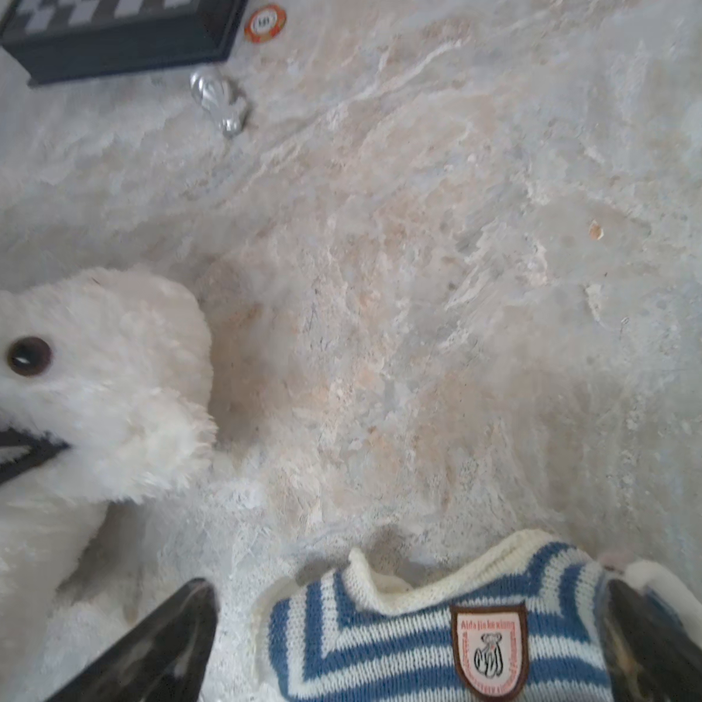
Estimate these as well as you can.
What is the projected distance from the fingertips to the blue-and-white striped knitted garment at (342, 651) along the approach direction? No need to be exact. roughly 4 centimetres
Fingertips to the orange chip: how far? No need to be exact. roughly 44 centimetres
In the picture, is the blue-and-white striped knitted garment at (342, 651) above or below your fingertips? below
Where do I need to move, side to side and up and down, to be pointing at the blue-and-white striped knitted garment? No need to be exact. 2 centimetres left / 9 centimetres down
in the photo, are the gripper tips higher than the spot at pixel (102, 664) yes
